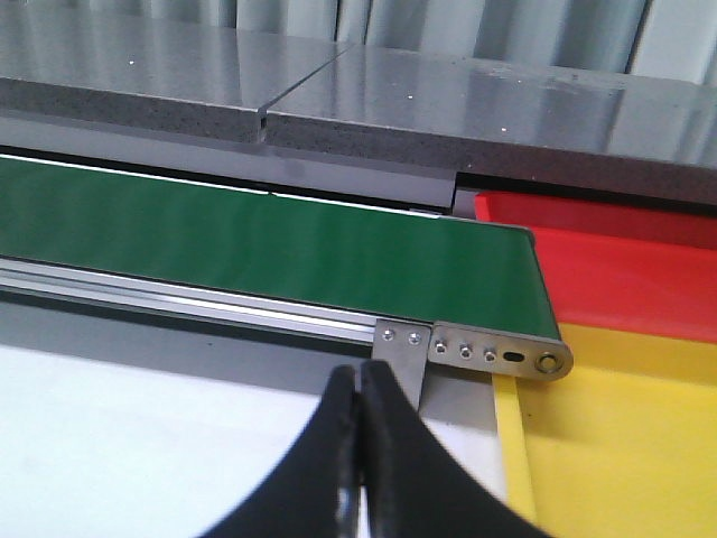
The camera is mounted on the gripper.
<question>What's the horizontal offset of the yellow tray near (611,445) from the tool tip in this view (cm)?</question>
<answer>right: 15.2</answer>
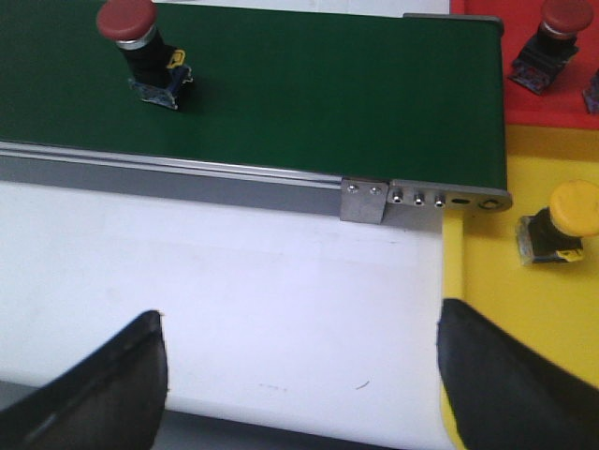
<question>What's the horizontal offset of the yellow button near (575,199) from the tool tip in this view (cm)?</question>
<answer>right: 16.9</answer>
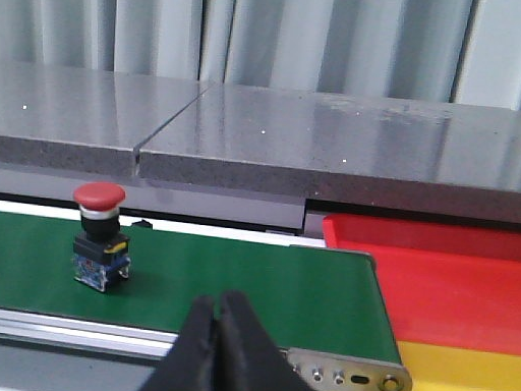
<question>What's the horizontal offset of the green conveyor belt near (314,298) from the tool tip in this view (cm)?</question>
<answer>right: 7.4</answer>
